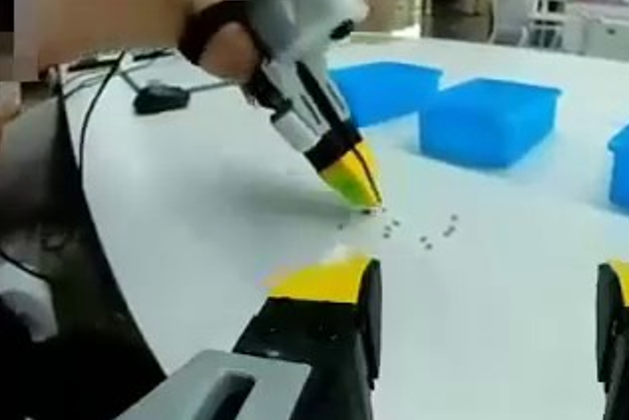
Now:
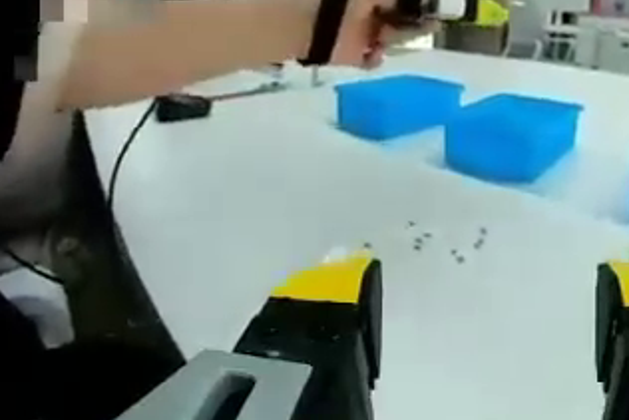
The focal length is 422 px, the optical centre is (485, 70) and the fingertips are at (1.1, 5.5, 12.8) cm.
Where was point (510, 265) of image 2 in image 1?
[482, 253]
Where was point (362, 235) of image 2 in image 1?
[335, 225]
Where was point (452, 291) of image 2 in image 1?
[438, 282]
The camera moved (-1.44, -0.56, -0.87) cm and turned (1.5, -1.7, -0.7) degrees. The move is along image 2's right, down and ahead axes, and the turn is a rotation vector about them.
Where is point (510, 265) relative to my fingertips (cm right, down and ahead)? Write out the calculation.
Match in image 1: (482, 253)
Lens distortion: too large to triangulate
Estimated depth ~ 27.7 cm
Right of the camera ~ 1.8 cm
Down from the camera ~ 13.9 cm
Offset = (right, down, depth) - fingertips = (1.8, 13.9, 27.7) - (1.1, 5.5, 12.8) = (0.7, 8.4, 14.9) cm
Between the fingers? no
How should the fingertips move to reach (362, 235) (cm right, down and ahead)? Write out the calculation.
Match in image 1: (335, 225)
Lens distortion: too large to triangulate
Estimated depth ~ 30.1 cm
Right of the camera ~ -9.5 cm
Down from the camera ~ 12.9 cm
Offset = (right, down, depth) - fingertips = (-9.5, 12.9, 30.1) - (1.1, 5.5, 12.8) = (-10.6, 7.4, 17.3) cm
Between the fingers? no
